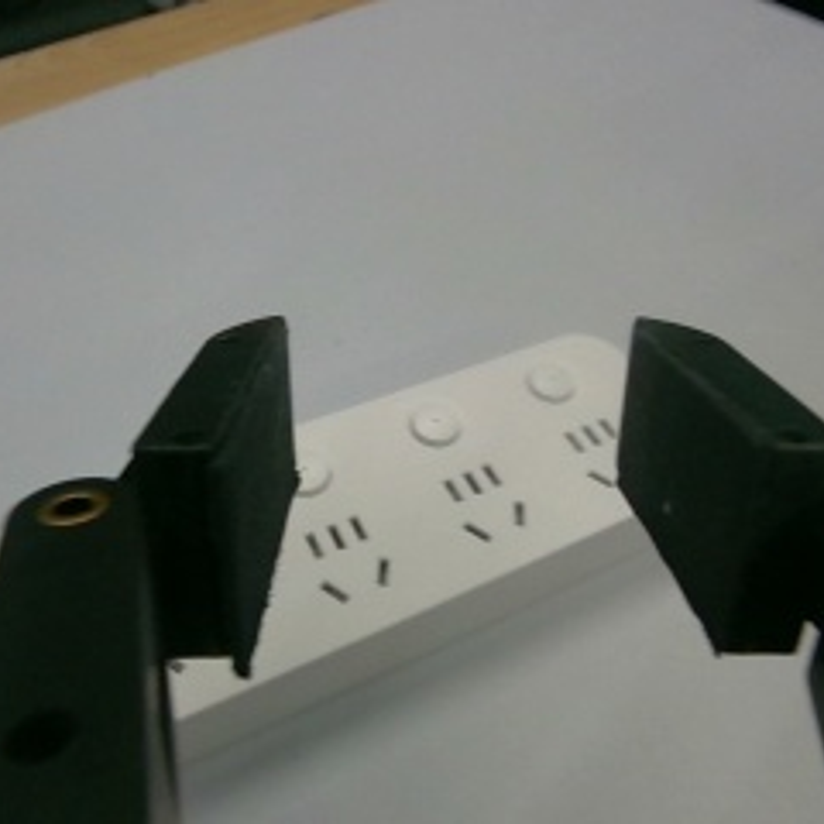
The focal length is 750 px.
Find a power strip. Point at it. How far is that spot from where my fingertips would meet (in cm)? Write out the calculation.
Where the fingertips would meet: pixel (441, 380), depth ≈ 10.8 cm
Power strip: pixel (461, 513), depth ≈ 20.9 cm
Forward = object depth - fingertip depth = 20.9 - 10.8 = 10.1 cm
Right of the fingertips ≈ 1.0 cm
Down from the fingertips ≈ 3.3 cm
Distance = √(forward² + right² + down²) = √(10.1² + 1.0² + 3.3²) = 10.7 cm
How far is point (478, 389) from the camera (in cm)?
23.5
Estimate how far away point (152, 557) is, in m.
0.076
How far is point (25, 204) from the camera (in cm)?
32.6
